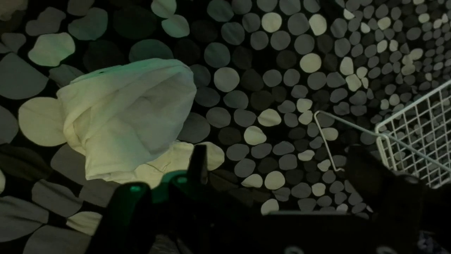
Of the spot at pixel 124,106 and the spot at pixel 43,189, the spot at pixel 124,106 is higher.
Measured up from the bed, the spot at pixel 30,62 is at 0mm.
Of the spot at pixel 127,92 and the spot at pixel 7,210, the spot at pixel 127,92 is higher.
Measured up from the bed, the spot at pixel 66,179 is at 21mm.
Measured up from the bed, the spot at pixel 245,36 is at 0mm.
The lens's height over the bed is 548mm.
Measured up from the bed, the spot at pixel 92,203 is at 19mm.
